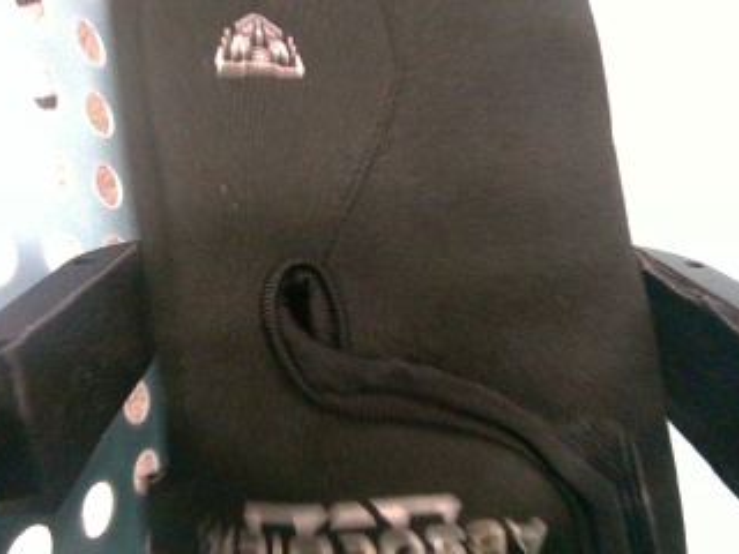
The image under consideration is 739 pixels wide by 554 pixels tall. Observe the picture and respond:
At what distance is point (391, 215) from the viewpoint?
0.087 metres

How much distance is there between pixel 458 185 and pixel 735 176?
8.0 centimetres

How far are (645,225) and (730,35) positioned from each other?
4.8cm

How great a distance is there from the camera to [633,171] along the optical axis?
0.123 metres

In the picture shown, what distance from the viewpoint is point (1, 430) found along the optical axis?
2.32 inches

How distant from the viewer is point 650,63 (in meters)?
0.122

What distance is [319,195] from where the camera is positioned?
8.7 cm

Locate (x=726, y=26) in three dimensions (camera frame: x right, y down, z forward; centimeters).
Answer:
(8.4, -5.9, 12.1)

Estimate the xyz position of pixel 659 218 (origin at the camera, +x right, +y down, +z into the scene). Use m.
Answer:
(0.070, -0.014, 0.123)

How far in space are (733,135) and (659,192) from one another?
0.071 feet

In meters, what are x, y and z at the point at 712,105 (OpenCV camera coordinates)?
(0.081, -0.041, 0.122)

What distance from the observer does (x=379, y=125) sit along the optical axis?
3.46 inches

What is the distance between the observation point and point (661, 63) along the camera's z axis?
0.122 meters

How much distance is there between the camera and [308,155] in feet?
0.289

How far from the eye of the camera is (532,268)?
0.085m
